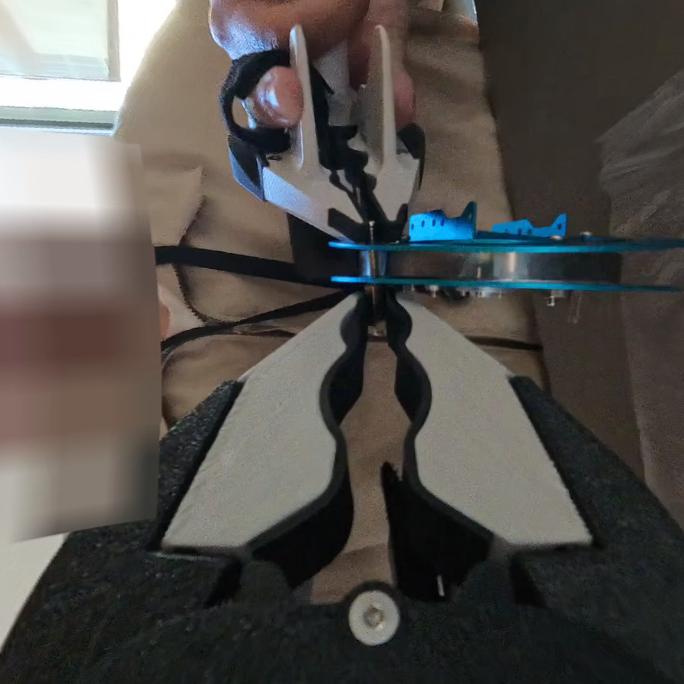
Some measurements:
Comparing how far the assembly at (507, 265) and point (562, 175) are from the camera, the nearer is the assembly at (507, 265).
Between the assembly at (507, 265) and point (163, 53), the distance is 38.9 cm.
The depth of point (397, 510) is 15.0 cm.
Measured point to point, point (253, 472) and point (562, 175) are 30.5 cm apart.
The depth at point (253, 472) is 7.6 cm.
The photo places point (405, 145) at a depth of 18.8 cm.
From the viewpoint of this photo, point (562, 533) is 6.2 cm away.
